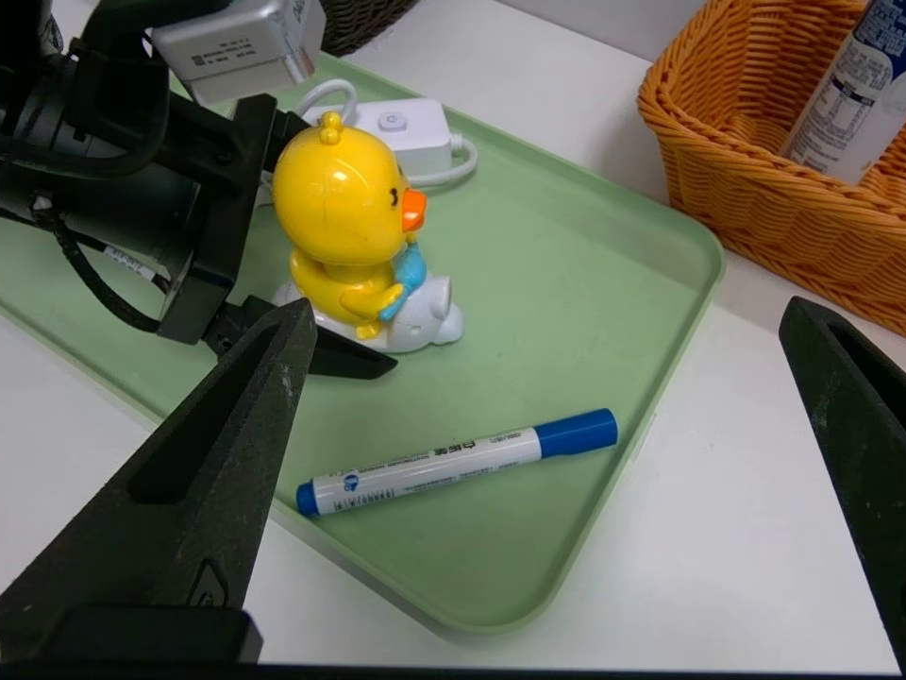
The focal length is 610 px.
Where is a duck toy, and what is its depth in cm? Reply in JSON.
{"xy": [347, 201], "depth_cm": 22.7}
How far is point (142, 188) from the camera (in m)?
0.217
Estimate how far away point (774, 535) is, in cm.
27.6
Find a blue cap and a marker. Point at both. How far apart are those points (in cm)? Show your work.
Blue cap: at (582, 433), depth ≈ 28.0 cm
Marker: at (347, 489), depth ≈ 25.8 cm
Gap in the image plane ≈ 10.4 cm
Depth gap = 28.0 - 25.8 = 2.2 cm
Straight-line distance = sqrt(gap in the image plane^2 + depth gap^2) = sqrt(10.4^2 + 2.2^2) = 10.6 cm
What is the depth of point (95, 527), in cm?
6.9
